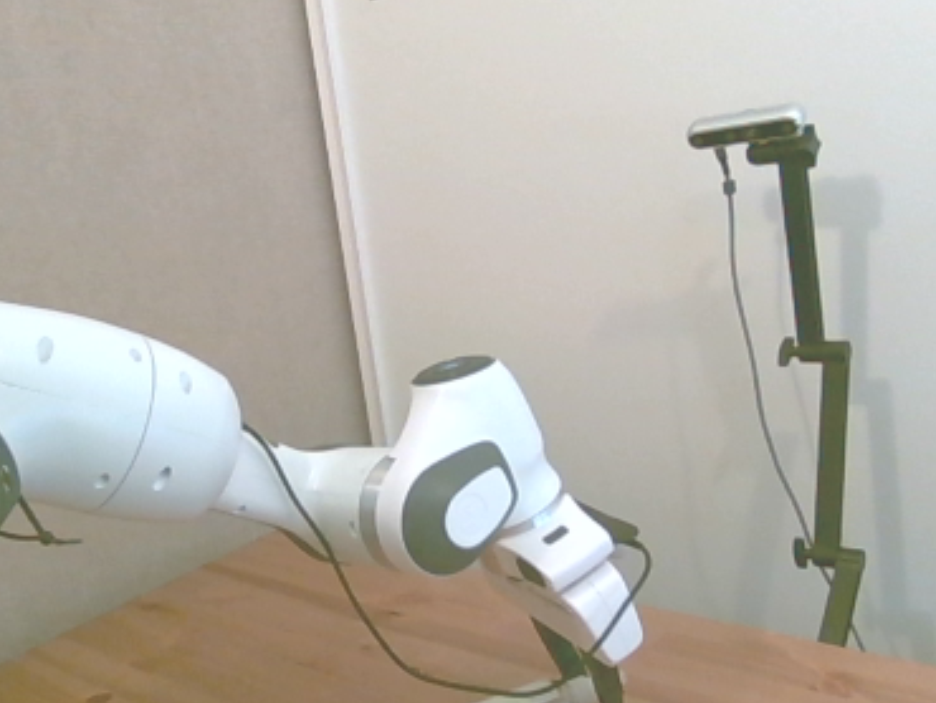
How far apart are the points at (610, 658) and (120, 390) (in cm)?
43.4
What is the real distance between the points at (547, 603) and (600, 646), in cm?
7.5
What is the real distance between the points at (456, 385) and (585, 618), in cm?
20.2
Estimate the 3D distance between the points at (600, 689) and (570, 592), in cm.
13.9
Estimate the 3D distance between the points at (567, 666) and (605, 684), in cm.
6.1
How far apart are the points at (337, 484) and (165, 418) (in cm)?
23.0
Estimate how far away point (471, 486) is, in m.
0.709
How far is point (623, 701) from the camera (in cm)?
86.8
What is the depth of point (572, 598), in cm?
75.5
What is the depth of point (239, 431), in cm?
59.0
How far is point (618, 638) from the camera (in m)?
0.765
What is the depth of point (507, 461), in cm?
73.9
